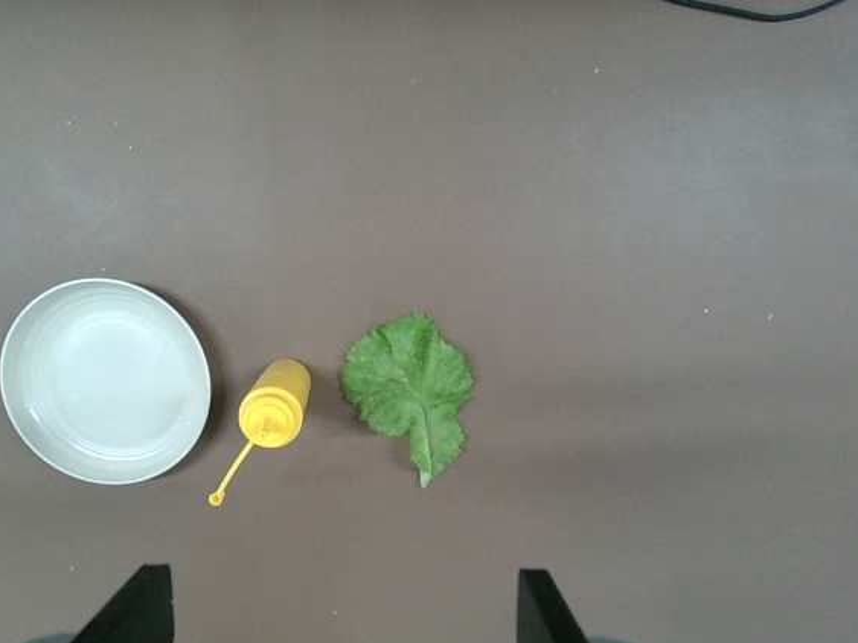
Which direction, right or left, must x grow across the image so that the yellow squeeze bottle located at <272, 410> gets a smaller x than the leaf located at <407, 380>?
right
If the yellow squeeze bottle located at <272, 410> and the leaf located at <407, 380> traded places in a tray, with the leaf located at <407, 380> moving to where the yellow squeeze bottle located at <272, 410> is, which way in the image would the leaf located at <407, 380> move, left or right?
left
